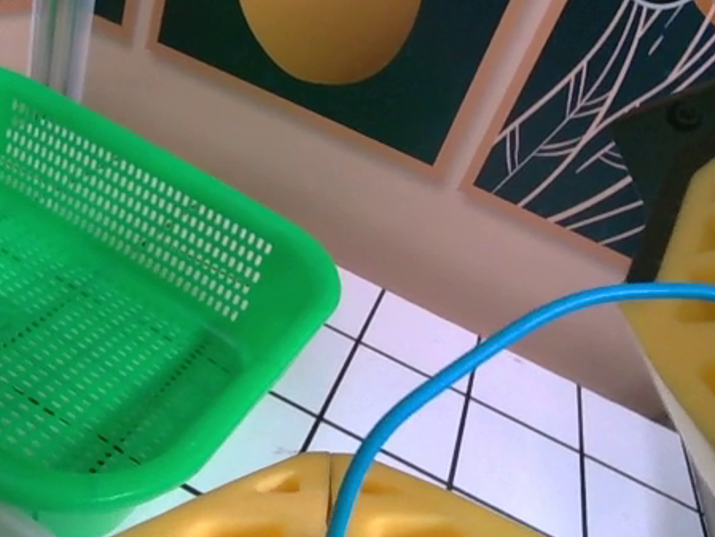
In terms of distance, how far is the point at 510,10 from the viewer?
53.0cm

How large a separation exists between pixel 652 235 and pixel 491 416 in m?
0.432

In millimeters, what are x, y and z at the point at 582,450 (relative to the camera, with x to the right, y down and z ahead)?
(182, 147, 523)

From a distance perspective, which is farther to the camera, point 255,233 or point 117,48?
point 117,48

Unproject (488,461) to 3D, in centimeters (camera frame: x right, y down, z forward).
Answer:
(9.6, 14.2, 47.3)

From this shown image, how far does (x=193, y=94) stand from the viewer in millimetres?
641

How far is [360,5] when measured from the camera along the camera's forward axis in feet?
1.838

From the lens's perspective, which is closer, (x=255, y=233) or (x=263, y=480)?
(x=263, y=480)

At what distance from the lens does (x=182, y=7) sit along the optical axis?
605 millimetres

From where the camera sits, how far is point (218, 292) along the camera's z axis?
1.523 feet

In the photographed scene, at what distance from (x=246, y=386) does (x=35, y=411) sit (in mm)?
144

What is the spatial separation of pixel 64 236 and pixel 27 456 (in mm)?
204

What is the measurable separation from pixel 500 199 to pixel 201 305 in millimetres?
300

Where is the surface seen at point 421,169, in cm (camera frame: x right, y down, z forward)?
(6.1, -9.5, 61.0)

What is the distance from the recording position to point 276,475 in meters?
0.084

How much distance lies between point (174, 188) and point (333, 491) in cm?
40.7

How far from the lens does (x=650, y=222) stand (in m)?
0.107

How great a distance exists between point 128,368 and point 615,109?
0.442 m

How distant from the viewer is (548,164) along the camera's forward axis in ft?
1.890

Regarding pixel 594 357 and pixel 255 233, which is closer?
pixel 255 233

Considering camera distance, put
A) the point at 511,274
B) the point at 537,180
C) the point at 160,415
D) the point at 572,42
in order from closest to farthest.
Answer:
the point at 160,415, the point at 572,42, the point at 537,180, the point at 511,274

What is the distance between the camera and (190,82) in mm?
636

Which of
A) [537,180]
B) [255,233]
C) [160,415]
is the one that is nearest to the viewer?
[160,415]
